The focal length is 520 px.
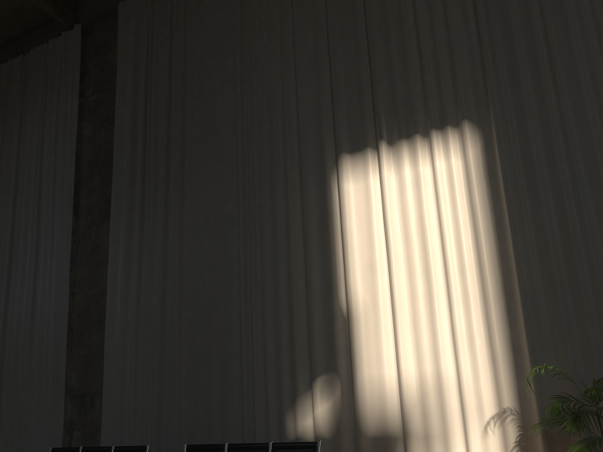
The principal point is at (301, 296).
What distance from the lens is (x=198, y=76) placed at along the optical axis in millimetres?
8312

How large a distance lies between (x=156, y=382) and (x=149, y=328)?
855 millimetres

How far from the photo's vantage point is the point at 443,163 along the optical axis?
6.24 meters

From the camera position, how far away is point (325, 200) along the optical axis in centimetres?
683

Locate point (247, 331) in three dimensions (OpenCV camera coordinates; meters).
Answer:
(-0.74, 0.48, 7.05)

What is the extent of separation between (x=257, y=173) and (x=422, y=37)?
2815 mm

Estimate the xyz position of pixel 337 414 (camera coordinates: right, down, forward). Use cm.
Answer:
(44, 142, 623)

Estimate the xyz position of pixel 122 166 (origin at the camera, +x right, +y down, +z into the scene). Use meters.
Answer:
(-3.03, -2.20, 8.78)

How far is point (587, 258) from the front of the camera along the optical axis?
5333mm

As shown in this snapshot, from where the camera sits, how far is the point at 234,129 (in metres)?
7.82

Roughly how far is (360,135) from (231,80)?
2498mm

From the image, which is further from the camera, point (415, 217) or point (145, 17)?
point (145, 17)

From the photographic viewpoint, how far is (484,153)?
6.06 m

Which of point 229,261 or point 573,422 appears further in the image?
point 229,261

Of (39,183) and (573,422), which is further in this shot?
(39,183)

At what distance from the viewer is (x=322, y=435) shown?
6.28 m

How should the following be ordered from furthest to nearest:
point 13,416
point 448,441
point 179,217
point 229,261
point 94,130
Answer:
1. point 94,130
2. point 13,416
3. point 179,217
4. point 229,261
5. point 448,441

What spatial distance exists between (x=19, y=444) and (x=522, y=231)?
27.6 ft

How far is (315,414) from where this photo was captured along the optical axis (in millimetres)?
6346

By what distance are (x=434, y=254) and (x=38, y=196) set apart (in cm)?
747

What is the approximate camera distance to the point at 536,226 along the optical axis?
5639mm

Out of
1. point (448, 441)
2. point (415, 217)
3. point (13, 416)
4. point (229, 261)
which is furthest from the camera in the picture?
point (13, 416)

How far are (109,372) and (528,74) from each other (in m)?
7.07
